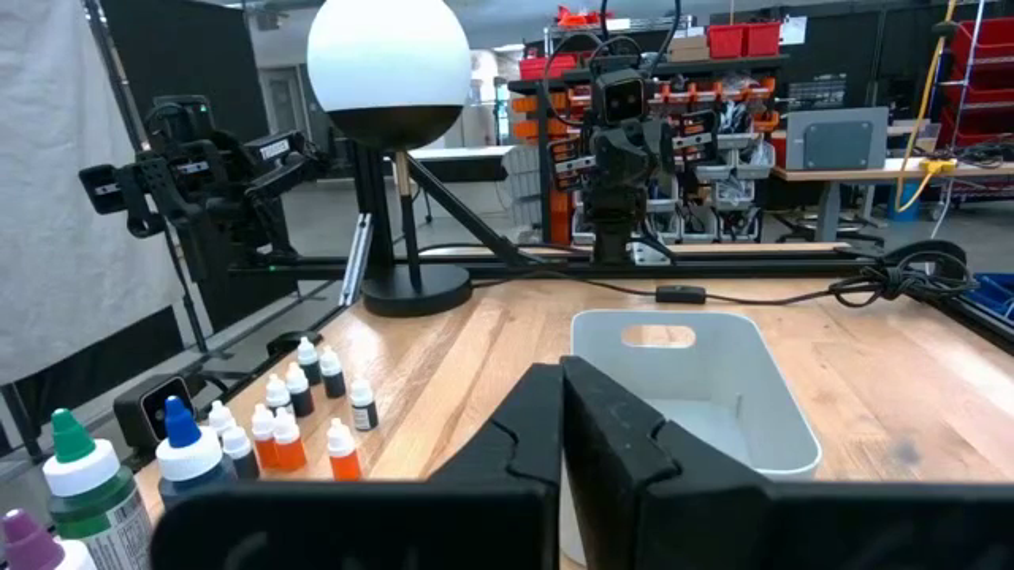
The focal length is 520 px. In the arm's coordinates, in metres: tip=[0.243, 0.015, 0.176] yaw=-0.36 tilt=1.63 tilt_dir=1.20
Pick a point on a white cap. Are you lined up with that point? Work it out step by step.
White cap: at (187, 461)
Where the gripper would land if lowered straight down: below the image
Error right in the image ≈ -0.175 m
Error up in the image ≈ 0.117 m
Image right, in the arm's axes = (cos(yaw), sin(yaw)) = (cos(-0.36), sin(-0.36)) = (0.936, -0.352)
Image up, in the arm's axes = (-sin(yaw), cos(yaw)) = (0.352, 0.936)
Move = error right × image right + error up × image up = -0.175 × (0.936, -0.352) + 0.117 × (0.352, 0.936) = (-0.123, 0.171) m
New position = tip + move = (0.243, 0.015) + (-0.123, 0.171) = (0.120, 0.186) m
Length of the move = √((-0.123)² + 0.171²) = 0.211 m
Lined up (within 0.02 m)? 0.211 ≥ 0.02, so no
